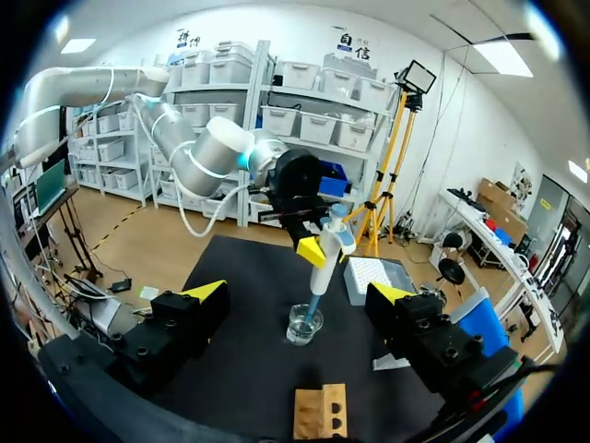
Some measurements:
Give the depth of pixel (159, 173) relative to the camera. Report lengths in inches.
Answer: 75.0 in.
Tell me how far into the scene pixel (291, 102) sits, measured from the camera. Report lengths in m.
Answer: 1.752 m.
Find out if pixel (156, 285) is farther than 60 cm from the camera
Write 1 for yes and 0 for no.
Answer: 1
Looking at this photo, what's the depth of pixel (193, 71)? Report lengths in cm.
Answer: 121.6 cm.
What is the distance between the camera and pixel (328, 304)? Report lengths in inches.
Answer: 18.2 in.
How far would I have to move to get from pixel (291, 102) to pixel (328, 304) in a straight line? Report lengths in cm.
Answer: 189.1 cm.
